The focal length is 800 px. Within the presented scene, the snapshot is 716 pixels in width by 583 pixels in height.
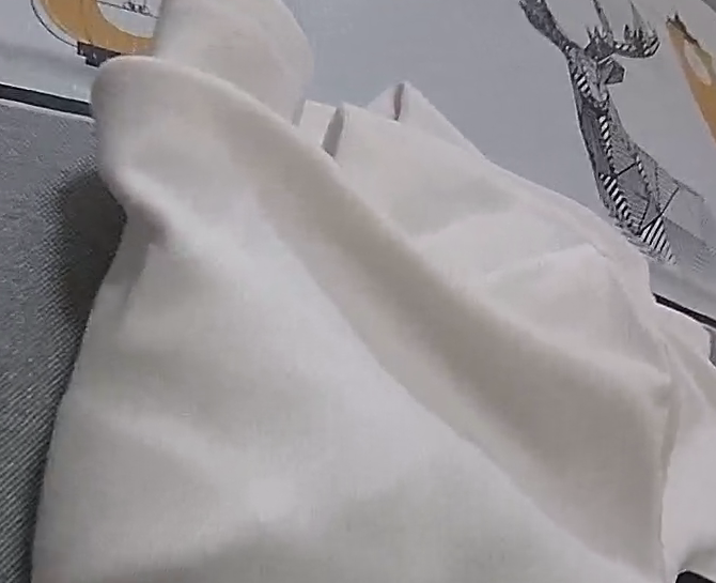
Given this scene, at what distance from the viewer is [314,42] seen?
27.3cm

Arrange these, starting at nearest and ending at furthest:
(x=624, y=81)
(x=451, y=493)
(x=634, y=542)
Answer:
(x=451, y=493)
(x=634, y=542)
(x=624, y=81)

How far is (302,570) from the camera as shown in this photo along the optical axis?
0.132 metres

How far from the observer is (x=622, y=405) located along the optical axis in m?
0.179

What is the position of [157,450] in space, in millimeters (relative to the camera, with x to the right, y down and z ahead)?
(-35, 27, 133)

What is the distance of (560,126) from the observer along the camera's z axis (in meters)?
0.348

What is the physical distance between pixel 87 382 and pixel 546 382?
0.097 meters

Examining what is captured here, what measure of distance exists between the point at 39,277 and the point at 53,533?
2.71 inches

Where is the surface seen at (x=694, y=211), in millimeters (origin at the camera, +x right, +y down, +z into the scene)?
(182, -49, 404)

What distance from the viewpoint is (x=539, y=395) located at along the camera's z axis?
171 millimetres

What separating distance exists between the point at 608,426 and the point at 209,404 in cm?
9.4

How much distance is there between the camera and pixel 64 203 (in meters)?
0.187

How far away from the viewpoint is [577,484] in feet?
0.573

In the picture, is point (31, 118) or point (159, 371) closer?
point (159, 371)

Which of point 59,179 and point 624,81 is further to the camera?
point 624,81

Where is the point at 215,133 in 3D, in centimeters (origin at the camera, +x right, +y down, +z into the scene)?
(-2.7, -3.2, 15.5)

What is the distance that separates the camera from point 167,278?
14.3 centimetres

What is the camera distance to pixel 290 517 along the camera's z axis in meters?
0.133

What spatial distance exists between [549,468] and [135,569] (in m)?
0.095

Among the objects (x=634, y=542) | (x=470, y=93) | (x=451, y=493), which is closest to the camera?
(x=451, y=493)

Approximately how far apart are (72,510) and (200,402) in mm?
30

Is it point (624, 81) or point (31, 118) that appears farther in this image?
point (624, 81)

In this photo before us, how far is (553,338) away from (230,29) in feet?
0.322
